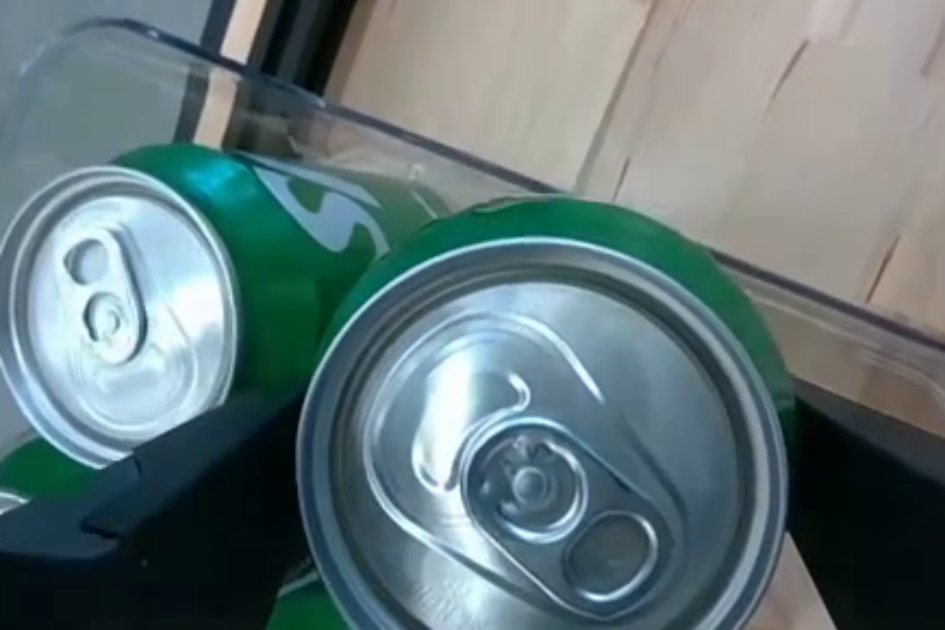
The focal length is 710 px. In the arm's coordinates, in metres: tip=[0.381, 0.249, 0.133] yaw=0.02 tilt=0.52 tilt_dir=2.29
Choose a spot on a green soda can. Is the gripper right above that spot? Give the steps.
Green soda can: pixel (537, 463)
Spot straight below the gripper: (543, 409)
Gap right in the picture ~ 0.006 m
Gap up in the picture ~ -0.003 m
Picture right, in the arm's axes = (cos(yaw), sin(yaw)) = (cos(0.02), sin(0.02)) = (1.000, 0.020)
Picture up, in the arm's axes = (-sin(yaw), cos(yaw)) = (-0.020, 1.000)
Move = gap right * picture right + gap up * picture up = 0.006 * (1.000, 0.020) + (-0.003) * (-0.020, 1.000) = (0.006, -0.003) m
Goal = tip + move = (0.381, 0.249) + (0.006, -0.003) = (0.387, 0.246) m
Distance to move = sqrt(0.006**2 + (-0.003)**2) = 0.007 m
Lined up (within 0.02 m)? 0.007 < 0.02, so yes
